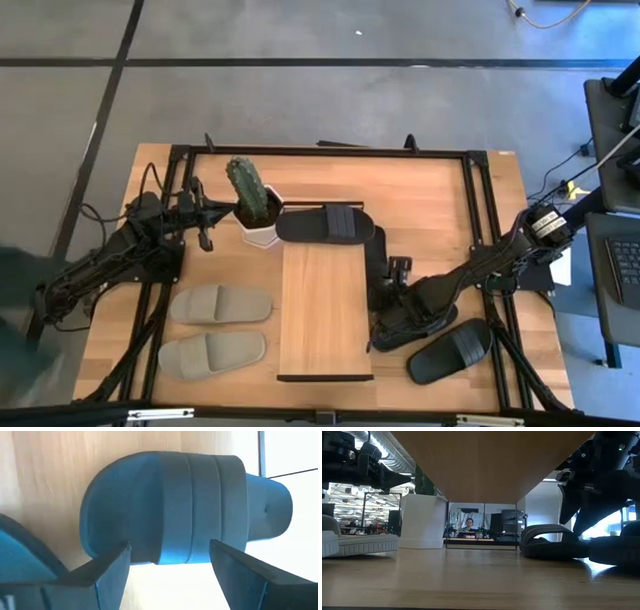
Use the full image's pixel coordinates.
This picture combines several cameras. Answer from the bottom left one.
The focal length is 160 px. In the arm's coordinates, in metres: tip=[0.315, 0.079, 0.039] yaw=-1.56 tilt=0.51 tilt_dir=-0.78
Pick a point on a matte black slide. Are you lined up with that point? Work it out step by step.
Matte black slide: pixel (169, 506)
Spot straight below the gripper: (170, 546)
Error right in the image ≈ -0.002 m
Error up in the image ≈ 0.028 m
Image right, in the arm's axes = (cos(yaw), sin(yaw)) = (cos(-1.56), sin(-1.56)) = (0.011, -1.000)
Image up, in the arm's axes = (-sin(yaw), cos(yaw)) = (1.000, 0.011)
Move = error right * image right + error up * image up = -0.002 * (0.011, -1.000) + 0.028 * (1.000, 0.011) = (0.028, 0.002) m
Goal = tip + move = (0.315, 0.079) + (0.028, 0.002) = (0.343, 0.081) m
Distance to move = sqrt(0.028^2 + 0.002^2) = 0.028 m
Lined up (within 0.02 m)? 0.028 >= 0.02, so no
